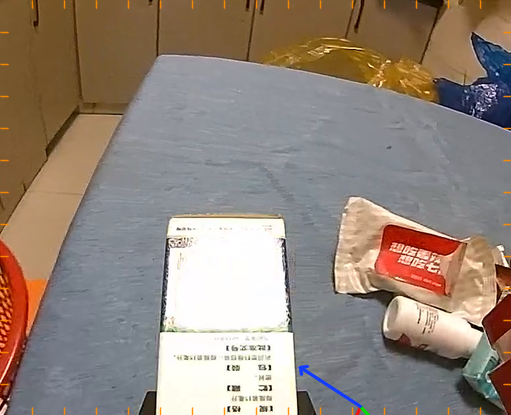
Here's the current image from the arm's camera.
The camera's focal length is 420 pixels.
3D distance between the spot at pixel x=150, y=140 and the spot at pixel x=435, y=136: 37.1 cm
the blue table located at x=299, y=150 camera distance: 43.2 cm
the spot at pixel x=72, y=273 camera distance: 26.5 cm
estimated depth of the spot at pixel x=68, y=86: 161.2 cm
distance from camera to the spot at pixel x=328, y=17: 152.4 cm
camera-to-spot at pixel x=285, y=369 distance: 9.8 cm
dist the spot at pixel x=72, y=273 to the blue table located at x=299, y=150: 26.0 cm
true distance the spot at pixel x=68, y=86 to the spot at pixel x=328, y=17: 108.4 cm
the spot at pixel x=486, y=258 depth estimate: 27.7 cm
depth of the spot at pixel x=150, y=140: 40.2 cm
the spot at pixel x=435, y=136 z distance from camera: 53.3 cm
